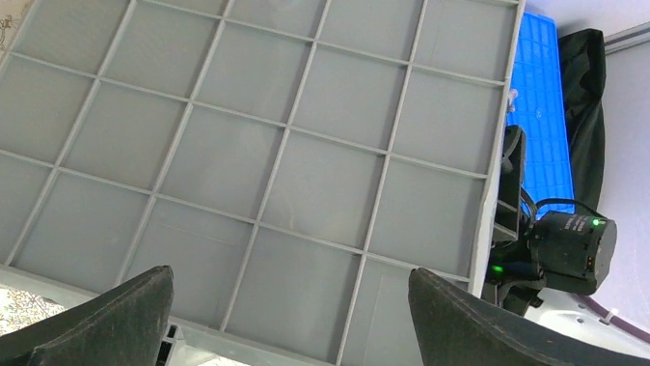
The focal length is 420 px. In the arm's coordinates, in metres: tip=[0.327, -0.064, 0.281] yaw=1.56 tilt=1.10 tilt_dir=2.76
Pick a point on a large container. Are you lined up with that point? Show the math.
Large container: at (239, 132)
Where the gripper would land if it went straight down: (222, 269)
Gap right in the picture ≈ 0.009 m
Gap up in the picture ≈ 0.069 m
Picture right, in the arm's axes = (cos(yaw), sin(yaw)) = (cos(1.56), sin(1.56)) = (0.011, 1.000)
Picture up, in the arm's axes = (-sin(yaw), cos(yaw)) = (-1.000, 0.011)
Move = gap right * picture right + gap up * picture up = 0.009 * (0.011, 1.000) + 0.069 * (-1.000, 0.011) = (-0.069, 0.010) m
Goal = tip + move = (0.327, -0.064) + (-0.069, 0.010) = (0.258, -0.054) m
Distance to move = sqrt((-0.069)^2 + 0.010^2) = 0.070 m
Lined up (within 0.02 m)? 0.070 >= 0.02, so no
